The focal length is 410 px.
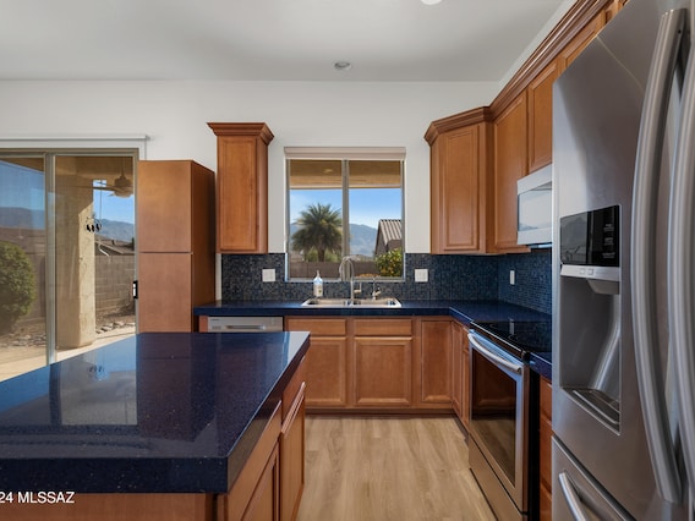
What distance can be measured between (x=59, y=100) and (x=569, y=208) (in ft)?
14.2

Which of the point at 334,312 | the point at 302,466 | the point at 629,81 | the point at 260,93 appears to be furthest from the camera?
the point at 260,93

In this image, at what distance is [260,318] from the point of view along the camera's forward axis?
124 inches

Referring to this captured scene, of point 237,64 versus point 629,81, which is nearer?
point 629,81

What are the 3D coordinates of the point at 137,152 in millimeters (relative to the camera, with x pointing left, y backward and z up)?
(1876, -3743, 970)

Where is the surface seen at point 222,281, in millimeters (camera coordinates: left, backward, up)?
(1113, -3696, -191)

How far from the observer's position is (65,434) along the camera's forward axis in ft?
2.68

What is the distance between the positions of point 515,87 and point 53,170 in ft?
12.8

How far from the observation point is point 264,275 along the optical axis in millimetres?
3701

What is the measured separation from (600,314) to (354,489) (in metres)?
1.79

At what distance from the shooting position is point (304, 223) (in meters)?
3.83

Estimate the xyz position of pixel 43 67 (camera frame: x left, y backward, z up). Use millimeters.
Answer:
(2516, -3489, 1597)

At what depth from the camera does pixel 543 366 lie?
1.49m

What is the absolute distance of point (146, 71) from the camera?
353cm

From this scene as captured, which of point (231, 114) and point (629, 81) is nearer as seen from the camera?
point (629, 81)

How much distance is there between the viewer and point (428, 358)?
3.12 metres

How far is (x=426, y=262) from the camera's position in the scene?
3.66 meters

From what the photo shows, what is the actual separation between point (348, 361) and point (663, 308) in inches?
104

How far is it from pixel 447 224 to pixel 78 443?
9.46 feet

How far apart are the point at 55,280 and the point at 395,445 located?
3292mm

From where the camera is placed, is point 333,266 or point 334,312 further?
point 333,266

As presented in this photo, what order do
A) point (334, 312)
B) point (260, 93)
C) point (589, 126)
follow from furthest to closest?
point (260, 93) → point (334, 312) → point (589, 126)

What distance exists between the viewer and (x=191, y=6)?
261cm
